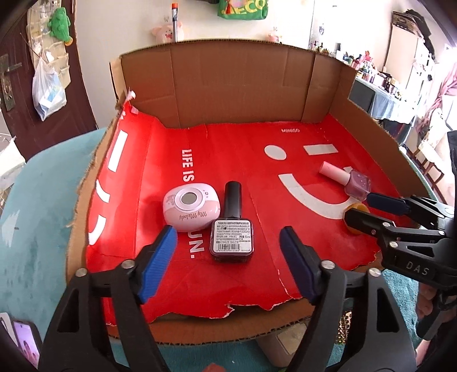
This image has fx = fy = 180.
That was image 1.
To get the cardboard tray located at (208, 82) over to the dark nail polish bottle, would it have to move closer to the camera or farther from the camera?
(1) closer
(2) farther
1
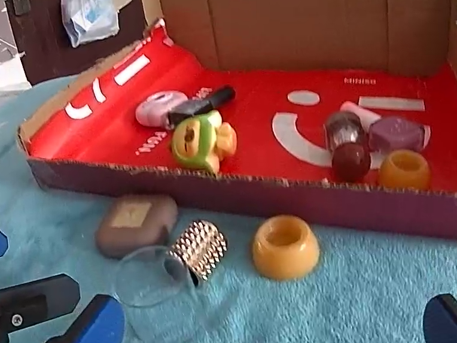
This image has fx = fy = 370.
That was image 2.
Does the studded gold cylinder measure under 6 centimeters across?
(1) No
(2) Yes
2
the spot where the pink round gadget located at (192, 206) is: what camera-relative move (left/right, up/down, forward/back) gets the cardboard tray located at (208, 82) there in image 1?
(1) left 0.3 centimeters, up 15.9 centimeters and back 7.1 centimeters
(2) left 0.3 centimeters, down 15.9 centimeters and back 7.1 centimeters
2
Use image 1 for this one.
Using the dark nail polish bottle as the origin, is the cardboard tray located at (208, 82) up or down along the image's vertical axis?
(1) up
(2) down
1
